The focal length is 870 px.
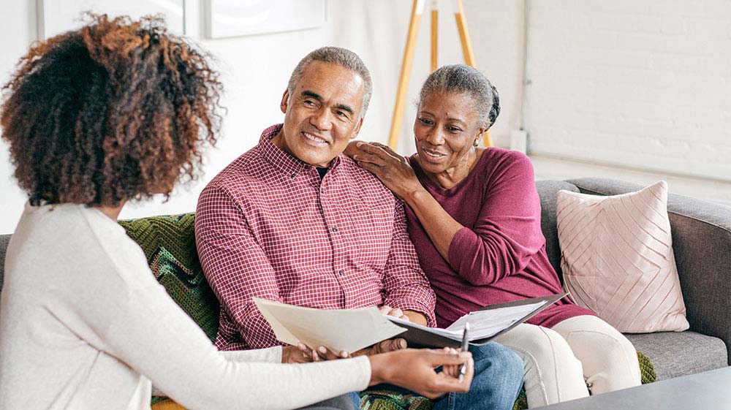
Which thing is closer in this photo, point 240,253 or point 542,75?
point 240,253

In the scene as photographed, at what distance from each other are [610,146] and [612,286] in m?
2.45

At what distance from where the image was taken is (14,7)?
3180 millimetres

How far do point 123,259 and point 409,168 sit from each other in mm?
1246

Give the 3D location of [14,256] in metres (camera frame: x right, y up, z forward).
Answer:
(-0.49, -0.07, 1.21)

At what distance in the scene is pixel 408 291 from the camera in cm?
221

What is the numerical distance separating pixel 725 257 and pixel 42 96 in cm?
198

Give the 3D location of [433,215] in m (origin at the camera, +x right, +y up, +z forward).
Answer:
(0.18, -0.03, 2.28)

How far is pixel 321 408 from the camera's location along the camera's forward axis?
1.55 m

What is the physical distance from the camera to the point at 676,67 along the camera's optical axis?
4.51 meters

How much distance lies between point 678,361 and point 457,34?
3312mm

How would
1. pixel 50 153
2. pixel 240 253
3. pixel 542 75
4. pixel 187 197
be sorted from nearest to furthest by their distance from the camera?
pixel 50 153 → pixel 240 253 → pixel 187 197 → pixel 542 75

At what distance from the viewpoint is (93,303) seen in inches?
46.4

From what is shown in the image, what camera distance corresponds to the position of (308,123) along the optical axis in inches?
83.9

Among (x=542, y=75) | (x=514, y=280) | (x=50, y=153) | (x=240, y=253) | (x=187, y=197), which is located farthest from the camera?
(x=542, y=75)

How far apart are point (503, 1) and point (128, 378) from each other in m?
4.38

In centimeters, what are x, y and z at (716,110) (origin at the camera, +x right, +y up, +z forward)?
(176, 47, 439)

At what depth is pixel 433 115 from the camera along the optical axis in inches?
92.5

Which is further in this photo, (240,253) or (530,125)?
(530,125)

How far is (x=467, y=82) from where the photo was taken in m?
2.36

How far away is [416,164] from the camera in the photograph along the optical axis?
8.10 feet

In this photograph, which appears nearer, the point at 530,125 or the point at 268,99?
the point at 268,99

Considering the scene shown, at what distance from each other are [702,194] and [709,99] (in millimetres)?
483
